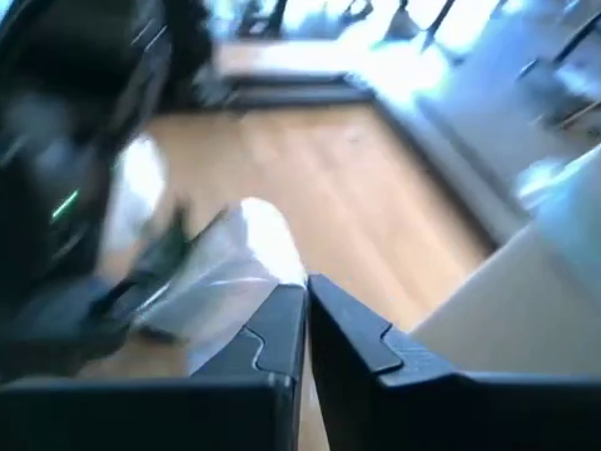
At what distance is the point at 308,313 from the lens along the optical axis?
0.299ft

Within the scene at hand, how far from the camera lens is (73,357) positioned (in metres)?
0.201

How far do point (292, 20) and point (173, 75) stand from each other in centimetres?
236.3

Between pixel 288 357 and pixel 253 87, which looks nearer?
pixel 288 357

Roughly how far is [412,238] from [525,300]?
0.993ft

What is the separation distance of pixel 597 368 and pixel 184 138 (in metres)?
0.502

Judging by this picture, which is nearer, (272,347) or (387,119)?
(272,347)

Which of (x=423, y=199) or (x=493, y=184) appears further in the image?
(x=493, y=184)

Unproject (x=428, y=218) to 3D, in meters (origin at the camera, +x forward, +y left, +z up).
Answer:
(0.628, -0.192, 0.011)

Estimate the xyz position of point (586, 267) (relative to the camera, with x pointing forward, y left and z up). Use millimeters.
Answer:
(235, -157, -23)

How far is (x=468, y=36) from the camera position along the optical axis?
3372 mm

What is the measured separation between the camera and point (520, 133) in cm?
268.0

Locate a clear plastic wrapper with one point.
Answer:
[226,269]

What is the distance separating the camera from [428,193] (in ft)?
2.179

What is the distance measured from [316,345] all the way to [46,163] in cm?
13.6

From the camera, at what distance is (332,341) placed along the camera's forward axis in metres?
0.079

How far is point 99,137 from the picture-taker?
7.81 inches

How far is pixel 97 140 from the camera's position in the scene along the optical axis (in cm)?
19.8
